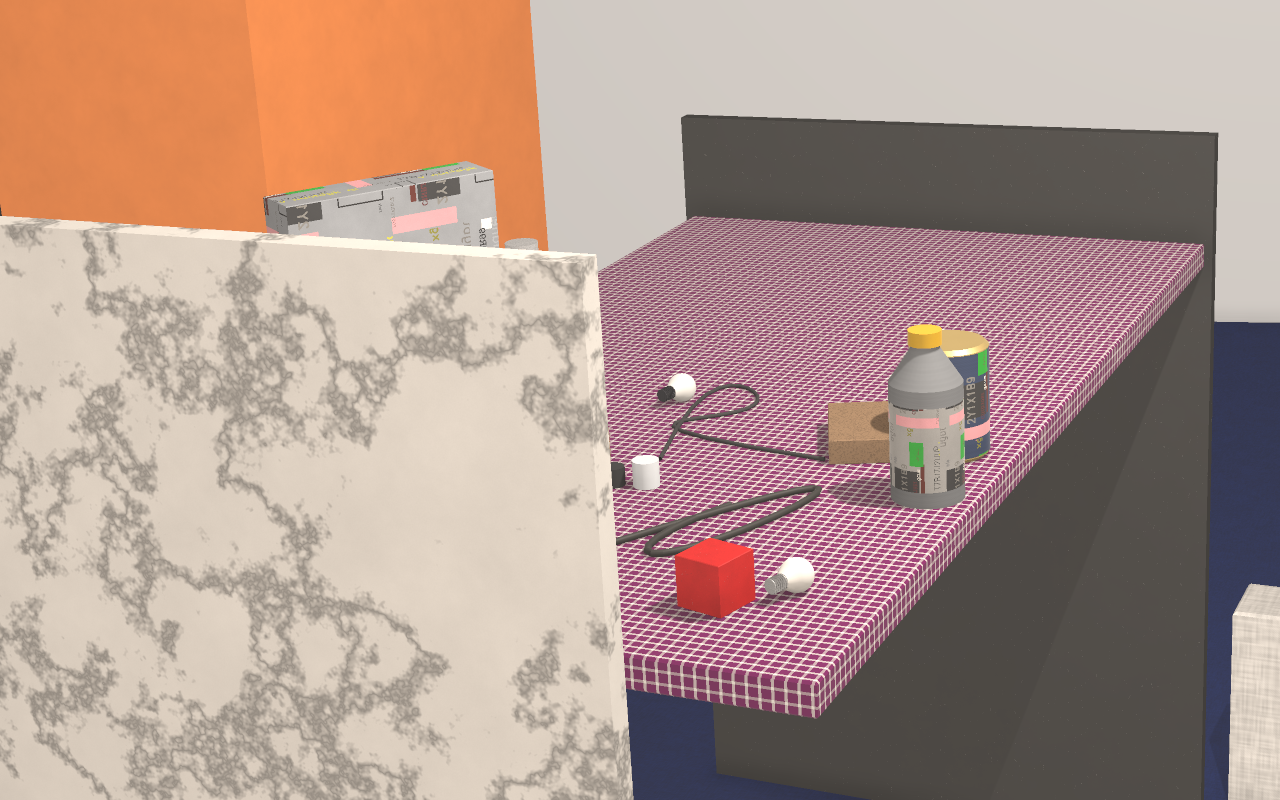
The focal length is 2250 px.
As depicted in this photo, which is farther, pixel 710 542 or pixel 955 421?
pixel 955 421

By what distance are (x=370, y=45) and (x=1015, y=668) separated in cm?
121.1

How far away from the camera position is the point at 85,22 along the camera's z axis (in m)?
2.866

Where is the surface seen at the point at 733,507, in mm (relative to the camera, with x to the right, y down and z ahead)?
(83, 96, 2000)

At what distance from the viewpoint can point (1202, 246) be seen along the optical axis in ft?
9.052

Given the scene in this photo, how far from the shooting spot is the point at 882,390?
230.0 centimetres

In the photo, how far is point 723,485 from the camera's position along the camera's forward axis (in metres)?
2.066

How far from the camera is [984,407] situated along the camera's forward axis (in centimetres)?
207.6

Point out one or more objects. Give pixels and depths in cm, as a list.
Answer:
- cap [646, 472]: 206.0 cm
- bulb [791, 577]: 180.4 cm

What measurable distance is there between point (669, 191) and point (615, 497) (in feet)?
11.700

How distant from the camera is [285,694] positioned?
4.694 feet

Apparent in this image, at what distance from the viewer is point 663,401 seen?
2.280 m

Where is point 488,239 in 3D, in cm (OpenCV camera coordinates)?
(-14.0, -14.8, 207.1)

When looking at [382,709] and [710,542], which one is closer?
[382,709]

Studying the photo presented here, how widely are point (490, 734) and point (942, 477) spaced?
713mm

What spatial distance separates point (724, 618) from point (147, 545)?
0.518 meters

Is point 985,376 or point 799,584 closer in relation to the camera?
point 799,584

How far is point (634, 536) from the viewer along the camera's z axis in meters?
1.948
